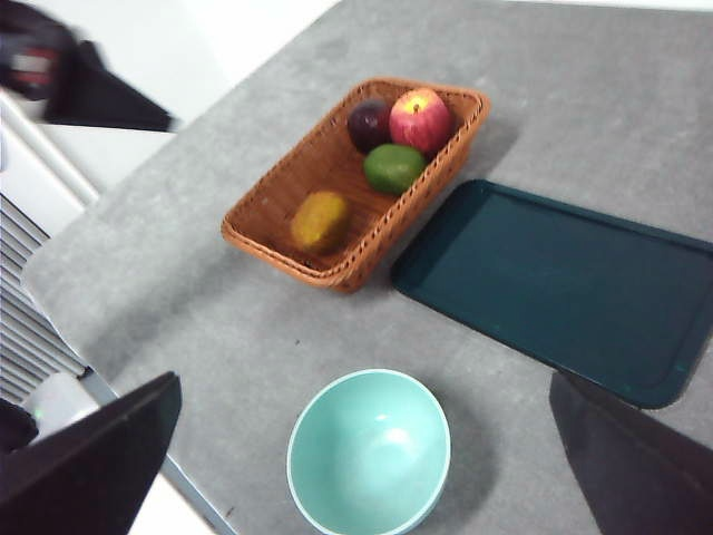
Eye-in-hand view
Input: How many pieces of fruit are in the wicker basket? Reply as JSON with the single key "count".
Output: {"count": 4}
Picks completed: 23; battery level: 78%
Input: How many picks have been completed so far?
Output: So far, 23 picks have been completed.
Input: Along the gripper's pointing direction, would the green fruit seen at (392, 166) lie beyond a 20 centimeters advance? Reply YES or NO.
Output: YES
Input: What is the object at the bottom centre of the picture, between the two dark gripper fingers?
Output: A light turquoise bowl
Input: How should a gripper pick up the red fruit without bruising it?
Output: Close the fingers gently around its sides and lift it straight up with only light pressure.
